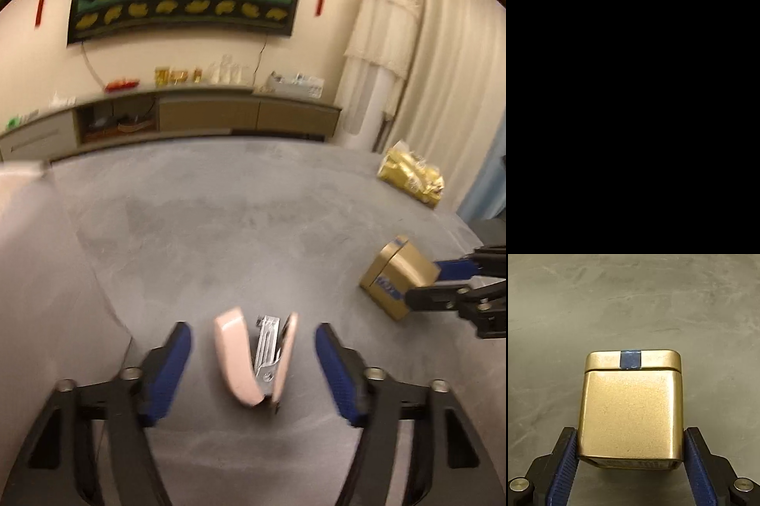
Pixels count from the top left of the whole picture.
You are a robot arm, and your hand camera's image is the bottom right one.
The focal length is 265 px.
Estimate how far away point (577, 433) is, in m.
0.116
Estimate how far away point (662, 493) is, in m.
0.136
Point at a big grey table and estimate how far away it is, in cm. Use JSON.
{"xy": [674, 262], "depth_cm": 22.1}
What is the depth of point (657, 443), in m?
0.107
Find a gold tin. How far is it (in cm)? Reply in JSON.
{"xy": [632, 408], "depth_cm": 11.5}
